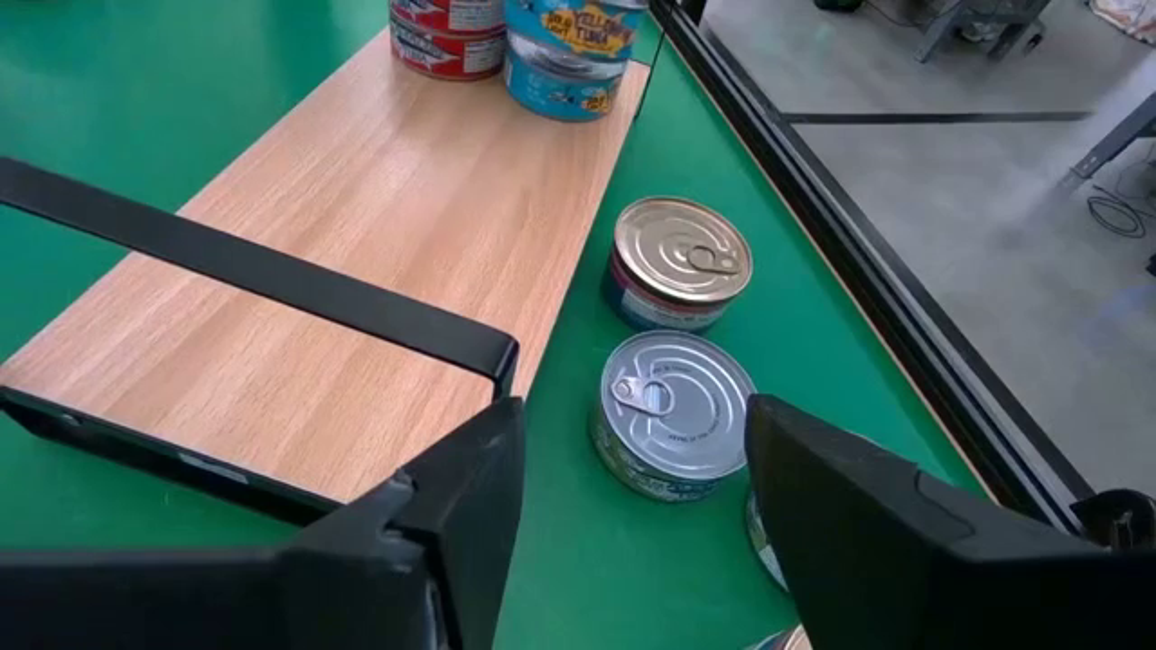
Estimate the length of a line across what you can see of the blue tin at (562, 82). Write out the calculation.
Physical size ~ 7.6 cm
Endpoints: (505, 68), (613, 96)
Apparent size = sqrt((613 - 505)**2 + (96 - 68)**2) = 112 px
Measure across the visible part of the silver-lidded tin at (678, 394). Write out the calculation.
Physical size ~ 9.0 cm
Endpoints: (656, 497), (691, 336)
Apparent size = sqrt((691 - 656)**2 + (497 - 336)**2) = 165 px
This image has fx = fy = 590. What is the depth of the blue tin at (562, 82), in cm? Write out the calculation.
Depth = focal length * physical size / apparent size = 590 * 7.6 / 112 = 40.0 cm
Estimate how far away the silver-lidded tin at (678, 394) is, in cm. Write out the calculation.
Depth = focal length * physical size / apparent size = 590 * 9.0 / 165 = 32.2 cm
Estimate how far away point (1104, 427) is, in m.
1.64
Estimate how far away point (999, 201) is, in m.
2.30
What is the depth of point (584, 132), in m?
0.40
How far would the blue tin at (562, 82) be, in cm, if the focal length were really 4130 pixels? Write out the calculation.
Depth = focal length * physical size / apparent size = 4130 * 7.6 / 112 = 280.2 cm
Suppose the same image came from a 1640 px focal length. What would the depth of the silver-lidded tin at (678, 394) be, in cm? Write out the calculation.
Depth = focal length * physical size / apparent size = 1640 * 9.0 / 165 = 89.5 cm
